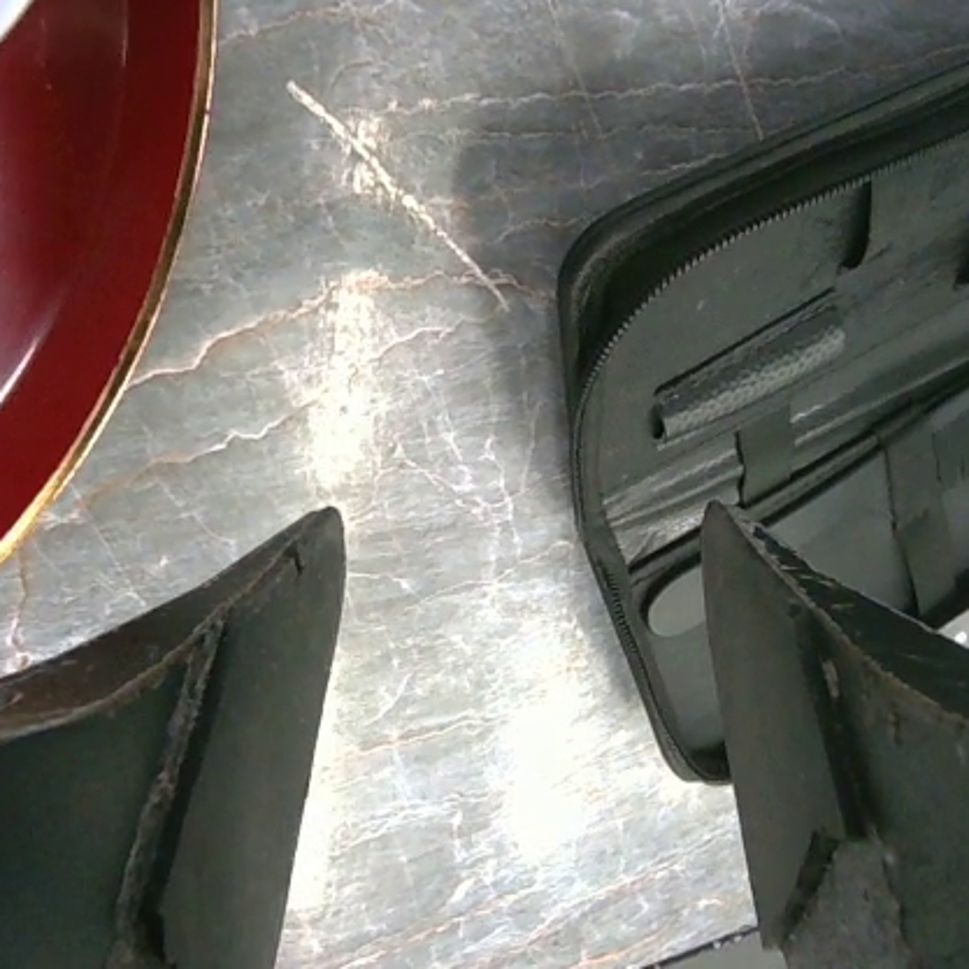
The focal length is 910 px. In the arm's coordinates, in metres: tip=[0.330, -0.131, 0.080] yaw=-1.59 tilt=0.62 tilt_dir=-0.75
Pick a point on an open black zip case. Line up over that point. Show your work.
Open black zip case: pixel (891, 342)
Going straight down, the gripper lands at: (388, 376)
Error right in the picture ~ 0.146 m
Error up in the picture ~ -0.012 m, after correcting for the viewing angle (in raw pixels, the point is above the landing spot)
Picture right, in the arm's axes = (cos(yaw), sin(yaw)) = (cos(-1.59), sin(-1.59)) = (-0.019, -1.000)
Picture up, in the arm's axes = (-sin(yaw), cos(yaw)) = (1.000, -0.019)
Move = error right * picture right + error up * picture up = 0.146 * (-0.019, -1.000) + (-0.012) * (1.000, -0.019) = (-0.015, -0.146) m
New position = tip + move = (0.330, -0.131) + (-0.015, -0.146) = (0.315, -0.277) m
Distance to move = sqrt((-0.015)**2 + (-0.146)**2) = 0.147 m
Lined up to begin with (within 0.02 m)? 0.147 >= 0.02, so no
